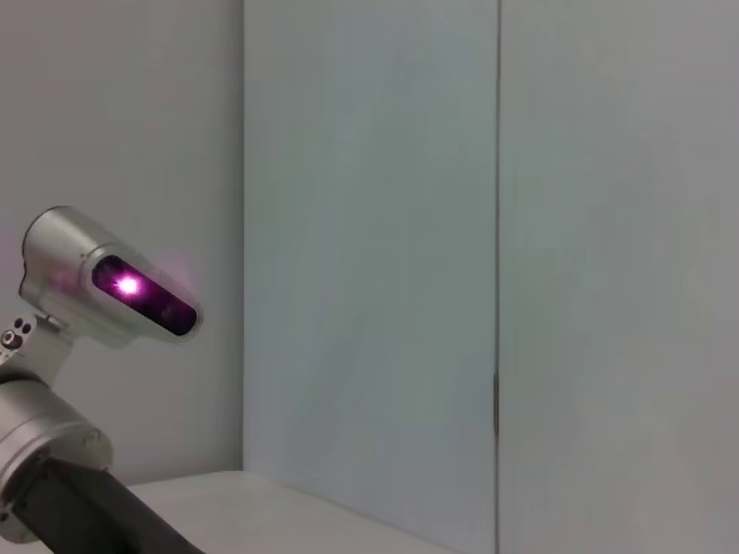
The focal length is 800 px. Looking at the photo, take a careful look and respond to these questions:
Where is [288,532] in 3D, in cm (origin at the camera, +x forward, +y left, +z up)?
(75.1, 7.5, -23.8)

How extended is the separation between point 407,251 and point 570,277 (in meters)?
0.184

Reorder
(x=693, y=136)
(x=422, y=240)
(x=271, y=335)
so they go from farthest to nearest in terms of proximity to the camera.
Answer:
(x=271, y=335), (x=422, y=240), (x=693, y=136)

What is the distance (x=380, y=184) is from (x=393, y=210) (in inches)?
1.31

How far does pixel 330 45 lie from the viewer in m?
0.845

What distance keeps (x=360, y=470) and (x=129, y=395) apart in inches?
10.66

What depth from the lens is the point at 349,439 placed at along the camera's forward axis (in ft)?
2.717

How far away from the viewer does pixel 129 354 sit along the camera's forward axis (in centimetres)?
88.3

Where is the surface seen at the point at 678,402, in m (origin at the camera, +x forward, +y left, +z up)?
(0.572, -0.221, -0.090)

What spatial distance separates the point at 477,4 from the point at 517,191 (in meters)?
0.174

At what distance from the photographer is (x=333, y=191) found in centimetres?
84.5

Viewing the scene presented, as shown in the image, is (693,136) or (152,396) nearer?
(693,136)

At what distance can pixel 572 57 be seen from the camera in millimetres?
630

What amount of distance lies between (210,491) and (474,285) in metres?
0.390

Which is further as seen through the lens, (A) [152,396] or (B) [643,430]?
(A) [152,396]

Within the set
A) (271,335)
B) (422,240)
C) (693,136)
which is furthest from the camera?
(271,335)

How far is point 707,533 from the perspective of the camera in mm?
558

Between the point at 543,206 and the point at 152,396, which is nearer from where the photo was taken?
the point at 543,206

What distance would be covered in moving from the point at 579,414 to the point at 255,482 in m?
0.439

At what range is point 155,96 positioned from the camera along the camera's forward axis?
0.885m

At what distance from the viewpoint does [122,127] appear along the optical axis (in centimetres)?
86.5

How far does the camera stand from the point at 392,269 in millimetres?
782

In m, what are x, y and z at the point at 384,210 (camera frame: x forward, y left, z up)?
(0.789, -0.015, 0.066)
